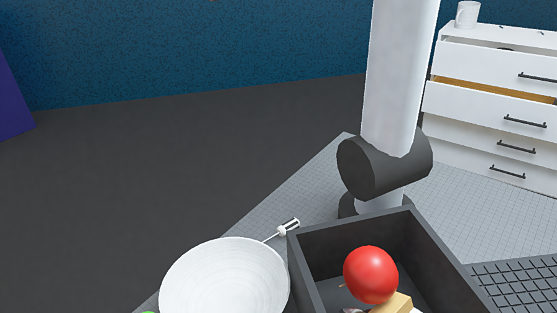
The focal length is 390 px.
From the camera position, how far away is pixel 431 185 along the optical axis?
815mm

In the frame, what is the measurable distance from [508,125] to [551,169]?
1.037 feet

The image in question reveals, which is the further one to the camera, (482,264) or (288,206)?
(288,206)

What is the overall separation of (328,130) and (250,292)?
2.018 meters

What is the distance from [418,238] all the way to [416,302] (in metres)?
0.100

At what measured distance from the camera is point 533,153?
1570 millimetres

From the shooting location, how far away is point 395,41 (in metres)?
0.502

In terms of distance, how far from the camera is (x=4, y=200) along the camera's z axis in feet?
6.991

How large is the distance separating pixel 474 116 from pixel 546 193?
501mm

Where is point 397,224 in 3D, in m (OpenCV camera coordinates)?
(0.182, 0.104, 0.598)

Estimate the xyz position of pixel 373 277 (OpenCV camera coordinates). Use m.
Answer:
(0.115, 0.146, 0.472)

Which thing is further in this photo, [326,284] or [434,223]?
[434,223]

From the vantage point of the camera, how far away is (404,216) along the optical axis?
59.2cm

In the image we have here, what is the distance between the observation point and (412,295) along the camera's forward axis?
59.8 centimetres

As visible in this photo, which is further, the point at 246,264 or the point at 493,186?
the point at 493,186

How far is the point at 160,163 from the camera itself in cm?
234.6

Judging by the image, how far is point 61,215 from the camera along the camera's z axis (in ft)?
6.568
